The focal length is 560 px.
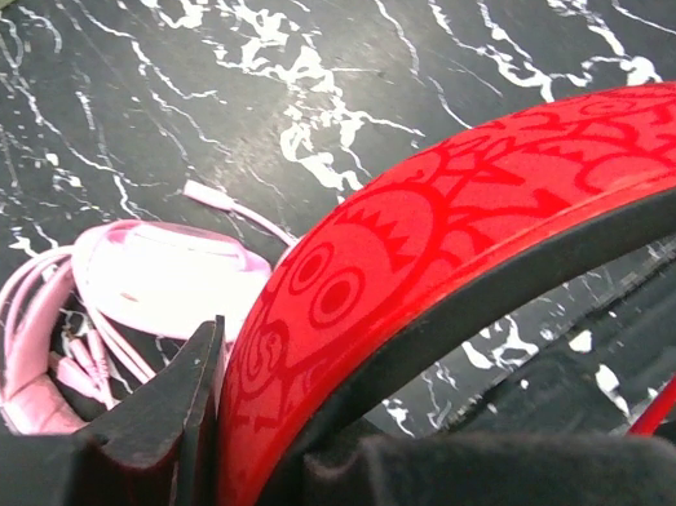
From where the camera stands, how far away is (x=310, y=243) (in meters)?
0.09

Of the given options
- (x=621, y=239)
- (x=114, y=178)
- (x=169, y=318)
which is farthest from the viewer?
(x=114, y=178)

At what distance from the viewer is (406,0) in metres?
0.37

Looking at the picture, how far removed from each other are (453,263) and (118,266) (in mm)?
232

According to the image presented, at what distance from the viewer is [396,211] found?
0.08 metres

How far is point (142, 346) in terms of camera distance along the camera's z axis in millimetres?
319

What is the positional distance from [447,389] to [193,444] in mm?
330

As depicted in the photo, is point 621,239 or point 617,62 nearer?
point 621,239

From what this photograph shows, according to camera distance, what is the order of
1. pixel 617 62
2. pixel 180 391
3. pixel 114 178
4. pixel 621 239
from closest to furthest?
pixel 621 239, pixel 180 391, pixel 114 178, pixel 617 62

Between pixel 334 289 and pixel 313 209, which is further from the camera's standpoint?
pixel 313 209

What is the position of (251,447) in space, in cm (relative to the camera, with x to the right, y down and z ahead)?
(-1.2, 2.7, 7.6)

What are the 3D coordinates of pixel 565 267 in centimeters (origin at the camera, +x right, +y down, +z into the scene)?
(2.6, 0.2, 7.0)

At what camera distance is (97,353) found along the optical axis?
1.136 ft

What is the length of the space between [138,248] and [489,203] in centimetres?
23.2

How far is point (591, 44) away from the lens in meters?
0.39

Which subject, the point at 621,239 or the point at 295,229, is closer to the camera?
the point at 621,239

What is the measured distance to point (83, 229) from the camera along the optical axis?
1.175ft

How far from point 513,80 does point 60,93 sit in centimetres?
29.9

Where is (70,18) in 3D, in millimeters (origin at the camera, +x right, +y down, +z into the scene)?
(-179, -158, 353)

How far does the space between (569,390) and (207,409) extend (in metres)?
0.35

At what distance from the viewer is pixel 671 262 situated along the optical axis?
395mm

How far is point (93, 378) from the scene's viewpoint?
1.132 feet

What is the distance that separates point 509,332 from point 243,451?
33.4cm
